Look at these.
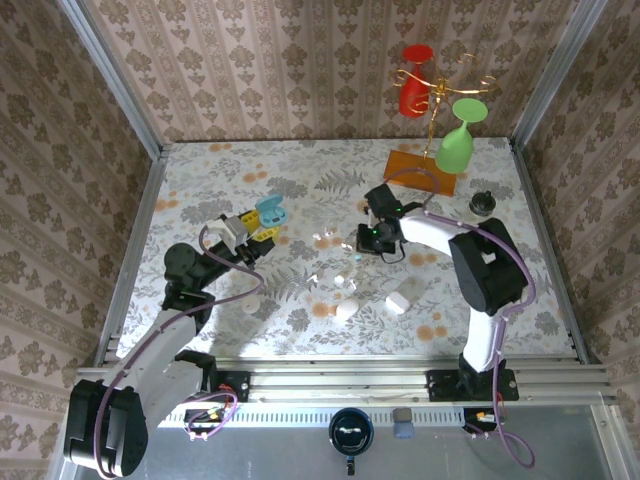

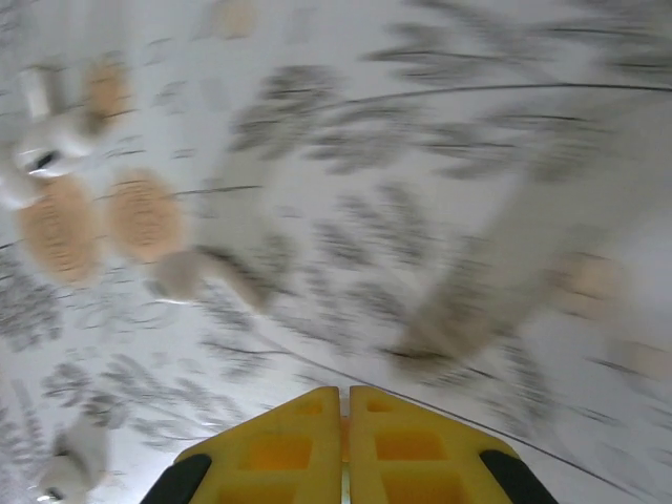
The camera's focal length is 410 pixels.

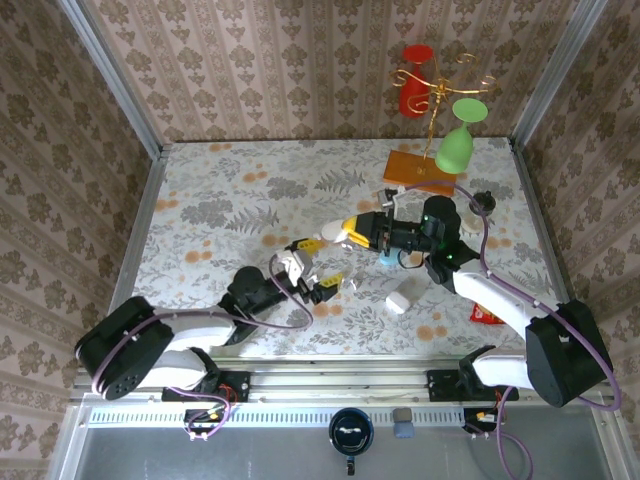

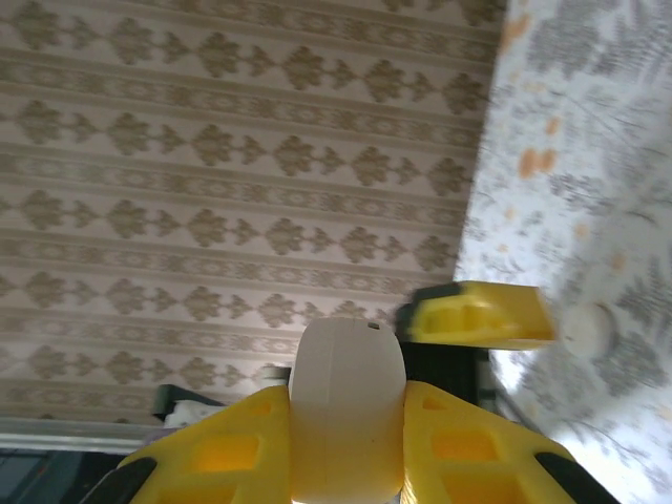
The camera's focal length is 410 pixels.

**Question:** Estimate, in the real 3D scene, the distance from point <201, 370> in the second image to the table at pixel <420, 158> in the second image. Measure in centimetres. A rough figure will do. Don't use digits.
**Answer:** Nine centimetres

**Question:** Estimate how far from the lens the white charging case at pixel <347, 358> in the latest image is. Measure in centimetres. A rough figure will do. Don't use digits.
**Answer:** Nine centimetres

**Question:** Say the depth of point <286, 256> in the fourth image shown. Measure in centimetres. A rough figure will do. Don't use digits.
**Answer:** Seventy-four centimetres

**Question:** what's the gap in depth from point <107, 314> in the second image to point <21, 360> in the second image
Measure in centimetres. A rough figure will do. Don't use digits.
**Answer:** Three centimetres

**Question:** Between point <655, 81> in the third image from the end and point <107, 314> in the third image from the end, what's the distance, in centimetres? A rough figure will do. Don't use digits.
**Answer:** Sixteen centimetres

